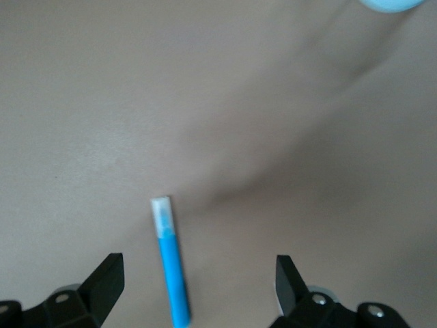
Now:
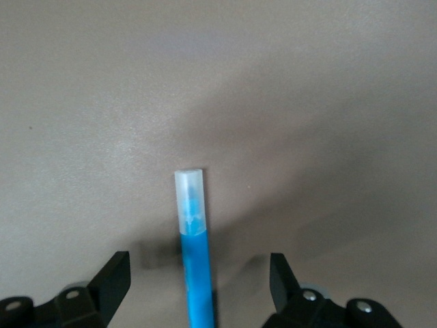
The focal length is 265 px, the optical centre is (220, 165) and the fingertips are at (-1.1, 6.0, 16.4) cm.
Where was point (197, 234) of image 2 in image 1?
[169, 238]
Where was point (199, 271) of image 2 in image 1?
[172, 264]
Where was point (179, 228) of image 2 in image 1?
[157, 235]
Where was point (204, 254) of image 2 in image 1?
[174, 252]
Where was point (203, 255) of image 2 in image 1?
[174, 253]
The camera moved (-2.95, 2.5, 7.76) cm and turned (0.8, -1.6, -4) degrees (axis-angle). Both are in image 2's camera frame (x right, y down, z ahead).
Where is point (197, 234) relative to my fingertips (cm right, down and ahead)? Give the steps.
Match in image 1: (169, 238)
Lens distortion: small
Corrected for the turn = (169, 238) rotated by (-0.8, 1.6, 4) degrees = (171, 238)
Shift in x = 171 - 197 = -26 px
Pixels from centre = 171 - 220 = -49 px
Depth = (focal length * move right - pixels from centre * move ahead) / shift = (265 * (-2.95) - (-49) * 7.76) / (-26) = (-781.75 - (-380.24)) / (-26) = -401.51 / (-26) = 15.4 cm
Right of the camera = (x - centre x) * depth / focal length = (197 - 220) * 15.4 / 265 = -1.3 cm
Down from the camera = (y - centre y) * depth / focal length = (234 - 165) * 15.4 / 265 = 4.0 cm
Offset = (right, down, depth) - fingertips = (-1.3, 4.0, 15.4) - (-1.1, 6.0, 16.4) = (-0.2, -2.0, -1.0) cm
Between the fingers? no
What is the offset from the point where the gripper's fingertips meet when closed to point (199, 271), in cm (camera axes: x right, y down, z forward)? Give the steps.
Match in image 1: (172, 264)
Lens distortion: small
Corrected for the turn = (172, 264) rotated by (-0.8, 1.6, 4) degrees = (172, 264)
Shift in x = 172 - 199 = -27 px
Pixels from centre = 172 - 220 = -48 px
Depth = (focal length * move right - pixels from centre * move ahead) / shift = (265 * (-2.95) - (-48) * 7.76) / (-27) = (-781.75 - (-372.48)) / (-27) = -409.27 / (-27) = 15.2 cm
Right of the camera = (x - centre x) * depth / focal length = (199 - 220) * 15.2 / 265 = -1.2 cm
Down from the camera = (y - centre y) * depth / focal length = (271 - 165) * 15.2 / 265 = 6.1 cm
Offset = (right, down, depth) - fingertips = (-1.2, 6.1, 15.2) - (-1.1, 6.0, 16.4) = (-0.1, 0.1, -1.2) cm
Between the fingers? yes
